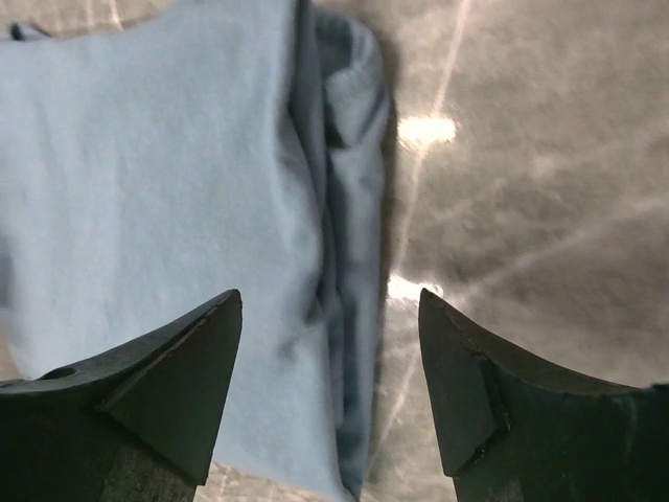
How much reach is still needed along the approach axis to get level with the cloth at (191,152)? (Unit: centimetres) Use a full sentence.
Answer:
The gripper's remaining advance to be level with the cloth at (191,152) is 6.3 centimetres.
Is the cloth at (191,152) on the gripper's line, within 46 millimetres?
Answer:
no
